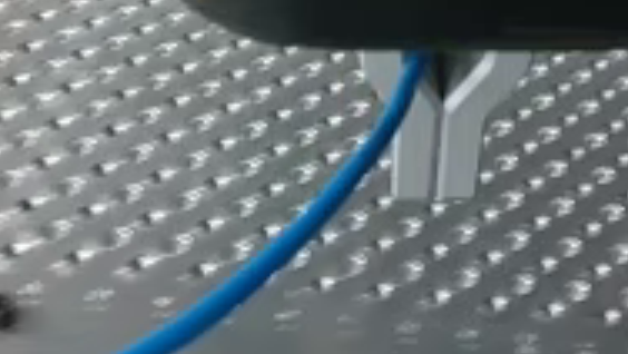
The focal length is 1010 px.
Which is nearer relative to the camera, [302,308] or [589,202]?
[302,308]

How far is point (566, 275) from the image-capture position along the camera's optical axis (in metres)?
0.358

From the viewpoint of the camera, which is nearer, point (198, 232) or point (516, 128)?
point (198, 232)

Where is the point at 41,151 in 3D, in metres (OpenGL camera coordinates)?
(-0.096, 0.009, -0.366)

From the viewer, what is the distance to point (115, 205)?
13.91 inches

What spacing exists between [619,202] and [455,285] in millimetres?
84

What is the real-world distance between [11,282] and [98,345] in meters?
0.037

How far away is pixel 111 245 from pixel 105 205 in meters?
0.018

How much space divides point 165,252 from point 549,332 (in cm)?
13.1

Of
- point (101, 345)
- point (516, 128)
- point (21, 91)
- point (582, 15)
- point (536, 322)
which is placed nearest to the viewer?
point (582, 15)

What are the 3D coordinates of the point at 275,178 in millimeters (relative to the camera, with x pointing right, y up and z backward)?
(-14, -1, -372)

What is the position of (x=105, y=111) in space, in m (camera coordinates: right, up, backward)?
(-0.078, 0.025, -0.384)

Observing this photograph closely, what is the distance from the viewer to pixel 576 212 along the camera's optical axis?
381 mm

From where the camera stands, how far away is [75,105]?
1.261 ft

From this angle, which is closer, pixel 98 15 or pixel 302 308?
pixel 302 308

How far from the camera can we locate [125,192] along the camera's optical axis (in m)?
0.359

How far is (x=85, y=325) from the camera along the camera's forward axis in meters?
0.318

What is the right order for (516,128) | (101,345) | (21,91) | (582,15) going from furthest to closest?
1. (516,128)
2. (21,91)
3. (101,345)
4. (582,15)

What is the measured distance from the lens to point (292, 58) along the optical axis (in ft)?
1.379

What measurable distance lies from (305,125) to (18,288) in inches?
4.93

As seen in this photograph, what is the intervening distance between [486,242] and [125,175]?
13.1 cm

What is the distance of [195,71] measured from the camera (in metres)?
0.407

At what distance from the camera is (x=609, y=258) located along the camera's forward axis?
367 millimetres
